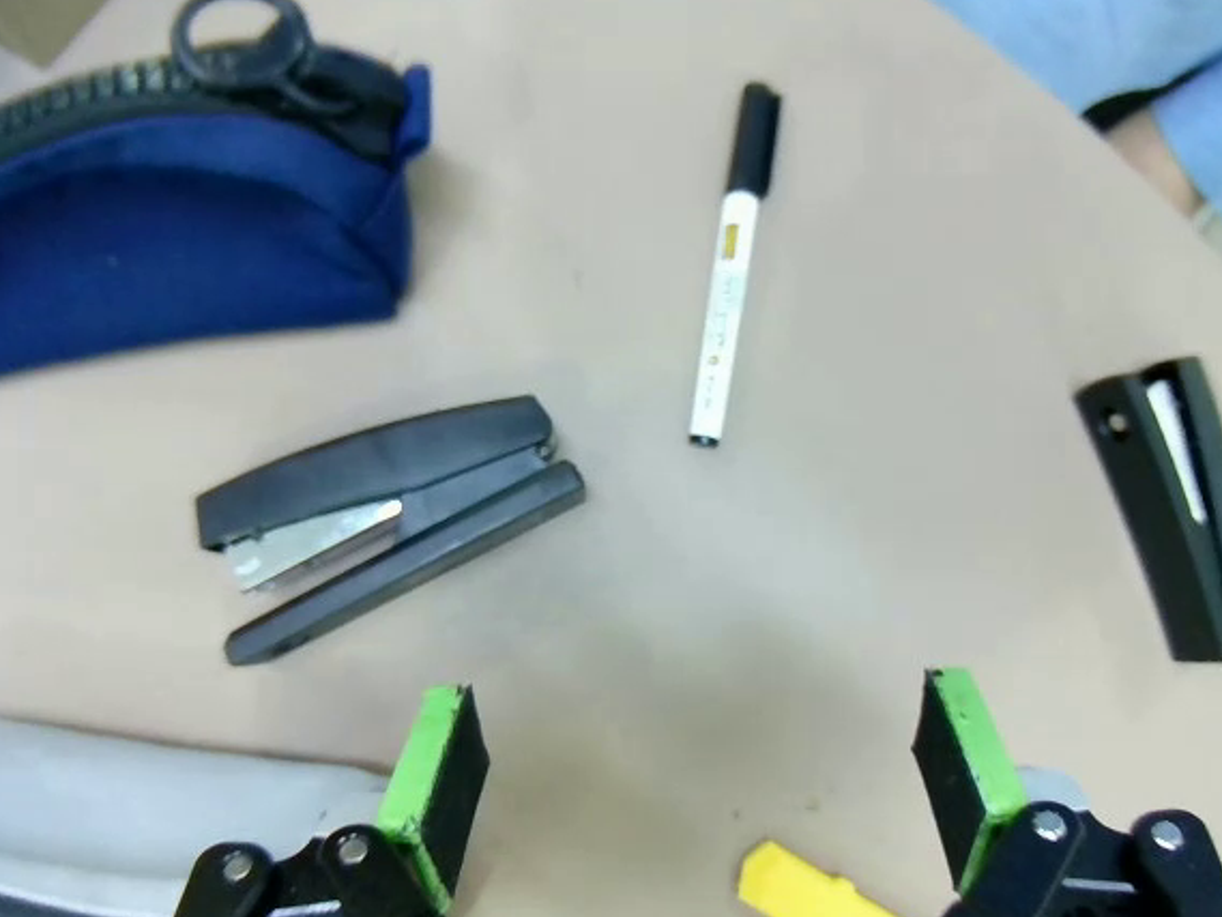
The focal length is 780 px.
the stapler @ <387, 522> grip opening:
0.050 metres
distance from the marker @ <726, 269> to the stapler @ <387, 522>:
0.138 metres
